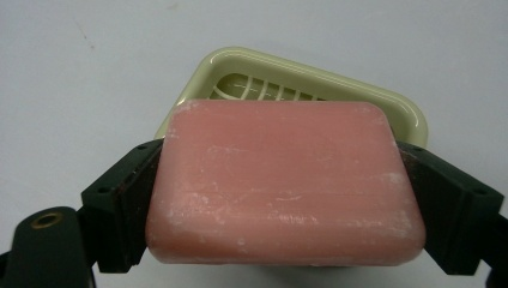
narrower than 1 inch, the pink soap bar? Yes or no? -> no
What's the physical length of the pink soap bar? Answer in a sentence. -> Based on the photo, the length of the pink soap bar is estimated at 2.8 inches.
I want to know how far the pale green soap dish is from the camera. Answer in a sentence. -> The estimated depth of the pale green soap dish from the camera is 6.1 inches.
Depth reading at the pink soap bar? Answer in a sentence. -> The camera sees the pink soap bar at a depth of 2.7 inches.
